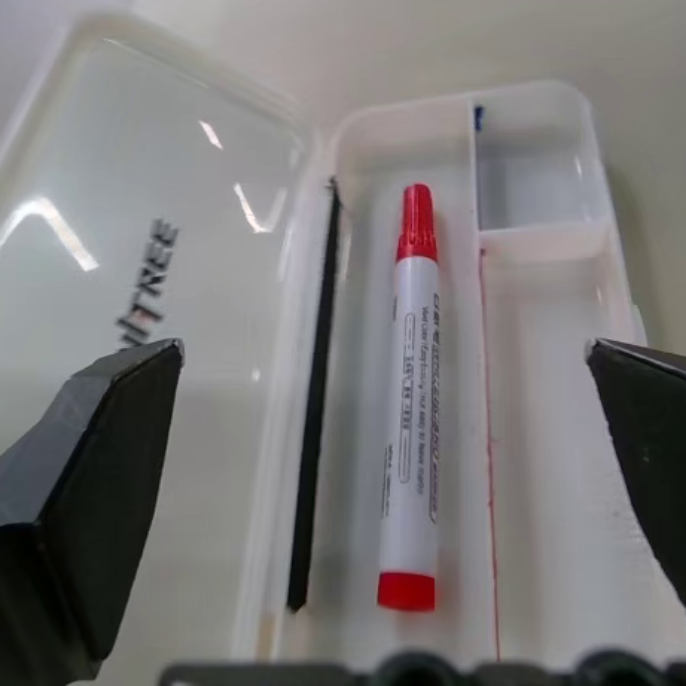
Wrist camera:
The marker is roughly 13 mm across.
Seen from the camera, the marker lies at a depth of 167 mm.
